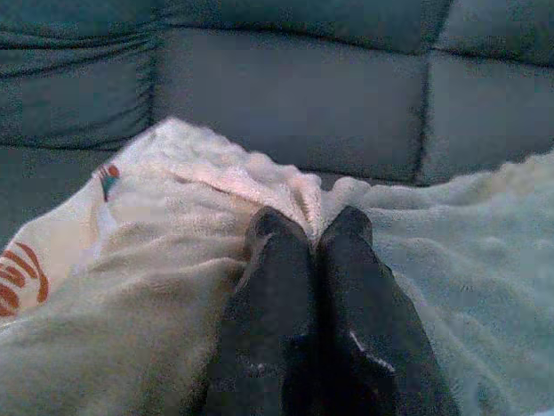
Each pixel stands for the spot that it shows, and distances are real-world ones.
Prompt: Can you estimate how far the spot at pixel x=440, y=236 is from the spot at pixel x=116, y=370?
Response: 9.9 cm

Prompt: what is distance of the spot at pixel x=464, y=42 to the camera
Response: 68.2 cm

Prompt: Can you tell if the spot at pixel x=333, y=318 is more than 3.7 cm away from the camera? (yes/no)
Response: yes

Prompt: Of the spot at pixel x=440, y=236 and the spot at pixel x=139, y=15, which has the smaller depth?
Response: the spot at pixel x=440, y=236

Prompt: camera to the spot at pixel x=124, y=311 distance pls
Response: 7.1 cm

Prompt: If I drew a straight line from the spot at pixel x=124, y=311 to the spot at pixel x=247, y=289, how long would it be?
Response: 2.6 cm

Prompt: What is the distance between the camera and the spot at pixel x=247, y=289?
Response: 6.6 cm

